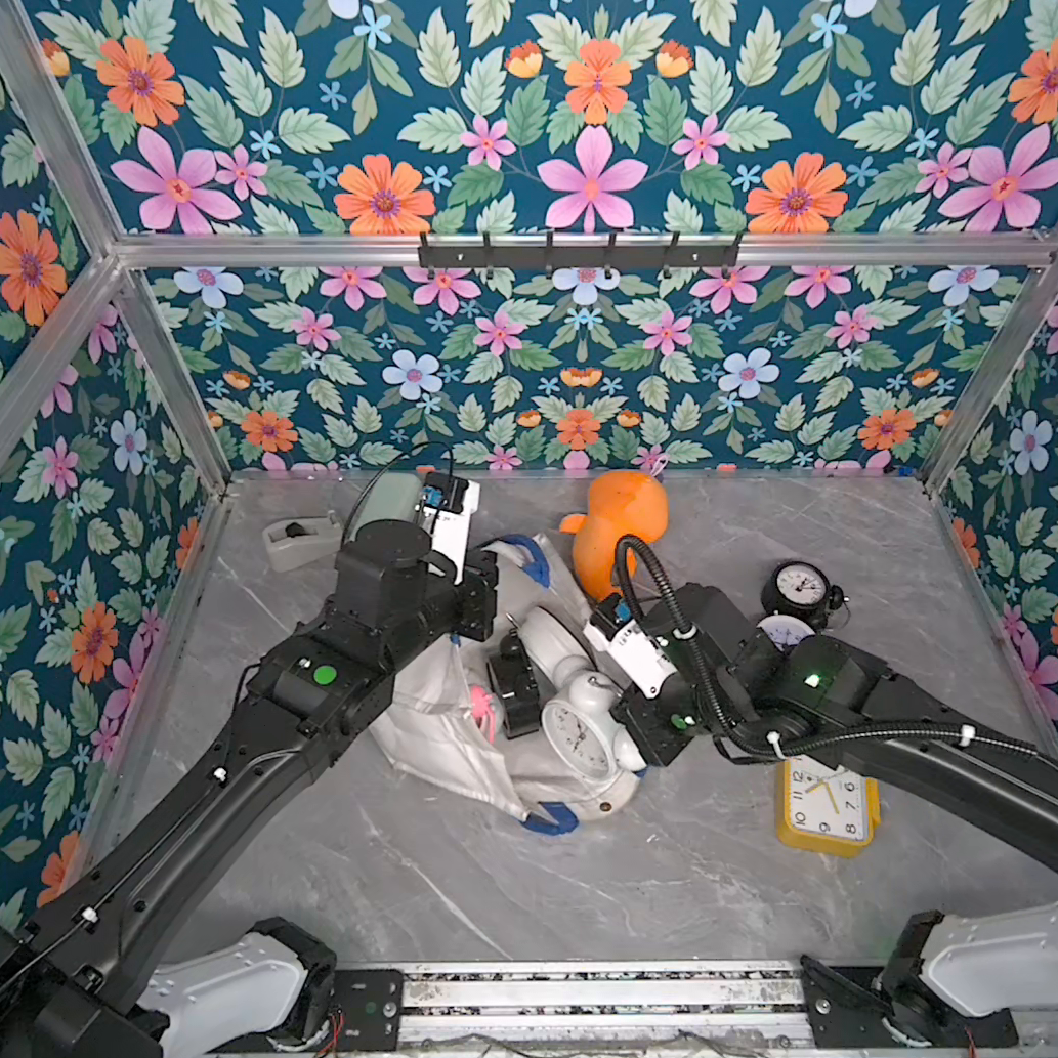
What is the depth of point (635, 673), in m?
0.666
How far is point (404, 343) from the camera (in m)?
1.084
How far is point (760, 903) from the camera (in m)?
0.826
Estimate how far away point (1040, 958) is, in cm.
52.7
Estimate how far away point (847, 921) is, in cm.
81.2
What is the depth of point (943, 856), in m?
0.856
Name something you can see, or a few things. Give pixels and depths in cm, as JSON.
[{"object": "small white grey device", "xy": [291, 548], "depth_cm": 109.3}]
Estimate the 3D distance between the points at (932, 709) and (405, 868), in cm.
60.4
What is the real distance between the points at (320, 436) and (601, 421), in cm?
45.7
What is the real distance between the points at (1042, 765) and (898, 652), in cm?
59.6
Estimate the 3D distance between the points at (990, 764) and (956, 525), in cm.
86.9
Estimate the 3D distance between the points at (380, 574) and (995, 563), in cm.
99.7
